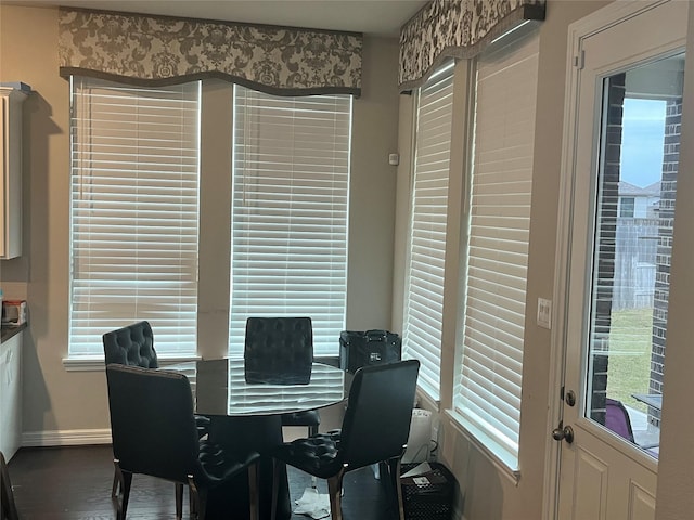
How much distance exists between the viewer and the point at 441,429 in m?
3.54

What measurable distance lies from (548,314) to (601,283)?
0.32 meters

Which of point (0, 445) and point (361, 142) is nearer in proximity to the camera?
point (0, 445)

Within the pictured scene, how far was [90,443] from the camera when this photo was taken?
426cm

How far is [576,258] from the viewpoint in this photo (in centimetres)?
222

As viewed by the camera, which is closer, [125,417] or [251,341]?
[125,417]

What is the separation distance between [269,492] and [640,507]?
191cm

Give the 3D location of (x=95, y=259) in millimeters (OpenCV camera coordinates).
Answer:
(-1747, -4, 4266)

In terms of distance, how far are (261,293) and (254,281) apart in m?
0.11

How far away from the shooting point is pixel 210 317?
4.38 m

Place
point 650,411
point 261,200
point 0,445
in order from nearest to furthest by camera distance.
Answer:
point 650,411 < point 0,445 < point 261,200

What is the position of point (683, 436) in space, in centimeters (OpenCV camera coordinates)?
(58, 30, 105)

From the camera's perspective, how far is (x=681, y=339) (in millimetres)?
1066

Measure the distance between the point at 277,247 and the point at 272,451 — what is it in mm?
1747

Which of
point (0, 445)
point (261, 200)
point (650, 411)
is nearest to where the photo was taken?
point (650, 411)

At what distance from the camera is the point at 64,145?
413cm

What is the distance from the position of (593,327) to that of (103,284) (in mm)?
3343

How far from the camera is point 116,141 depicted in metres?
4.22

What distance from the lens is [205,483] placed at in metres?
2.69

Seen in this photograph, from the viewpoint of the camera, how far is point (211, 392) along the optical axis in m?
3.09

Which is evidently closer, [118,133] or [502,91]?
[502,91]

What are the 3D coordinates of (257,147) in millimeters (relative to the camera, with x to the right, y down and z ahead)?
(-640, -803, 4387)

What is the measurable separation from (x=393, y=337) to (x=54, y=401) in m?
2.37
